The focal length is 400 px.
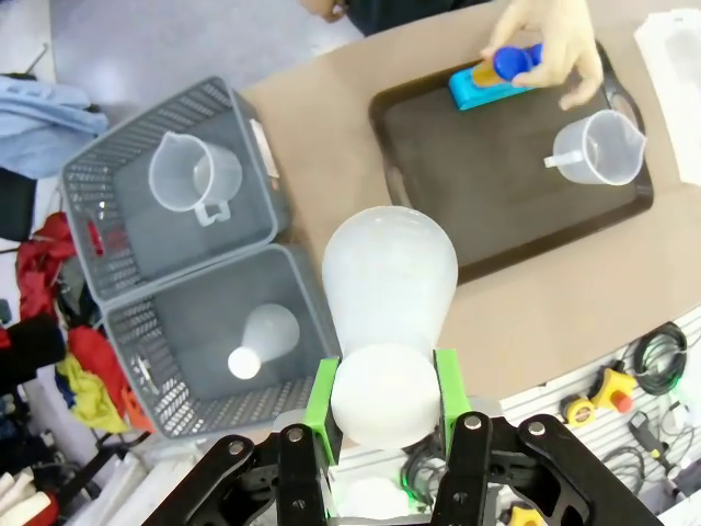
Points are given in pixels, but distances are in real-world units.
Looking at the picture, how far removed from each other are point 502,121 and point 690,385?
72.2 centimetres

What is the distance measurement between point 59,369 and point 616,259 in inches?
80.32

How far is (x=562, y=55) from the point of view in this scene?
330 mm

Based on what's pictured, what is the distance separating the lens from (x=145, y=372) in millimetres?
537

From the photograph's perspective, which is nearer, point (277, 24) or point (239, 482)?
point (239, 482)

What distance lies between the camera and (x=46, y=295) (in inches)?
52.74

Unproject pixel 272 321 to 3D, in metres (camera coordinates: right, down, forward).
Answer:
(-0.115, 0.072, 0.546)

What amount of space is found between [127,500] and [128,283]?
5.227ft

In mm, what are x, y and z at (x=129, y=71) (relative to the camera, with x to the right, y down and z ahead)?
(-1002, -884, 1425)

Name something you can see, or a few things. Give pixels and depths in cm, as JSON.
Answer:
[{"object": "flask", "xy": [389, 275], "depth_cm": 17.7}]

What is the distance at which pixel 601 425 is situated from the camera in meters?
0.73

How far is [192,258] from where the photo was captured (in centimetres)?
58.8

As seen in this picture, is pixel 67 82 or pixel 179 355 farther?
pixel 67 82

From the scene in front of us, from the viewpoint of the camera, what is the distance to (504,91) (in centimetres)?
48.2

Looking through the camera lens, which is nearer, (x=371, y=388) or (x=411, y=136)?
(x=371, y=388)

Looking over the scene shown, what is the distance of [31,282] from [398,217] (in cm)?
178.7

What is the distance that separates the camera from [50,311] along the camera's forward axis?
1.36m

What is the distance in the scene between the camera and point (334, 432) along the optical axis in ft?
0.39
